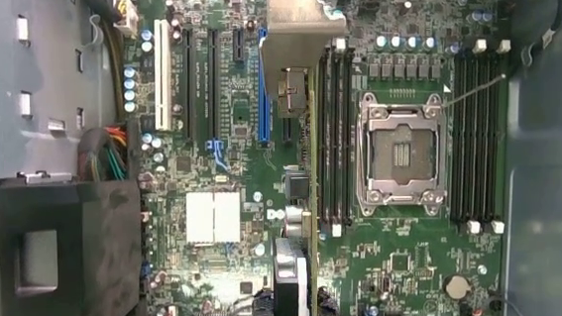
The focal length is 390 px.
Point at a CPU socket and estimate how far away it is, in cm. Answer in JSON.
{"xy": [399, 136], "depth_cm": 32.6}
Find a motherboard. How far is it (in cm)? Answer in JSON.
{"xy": [410, 226], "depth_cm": 33.5}
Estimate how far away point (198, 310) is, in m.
0.334
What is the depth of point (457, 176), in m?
0.331
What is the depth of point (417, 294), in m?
0.339
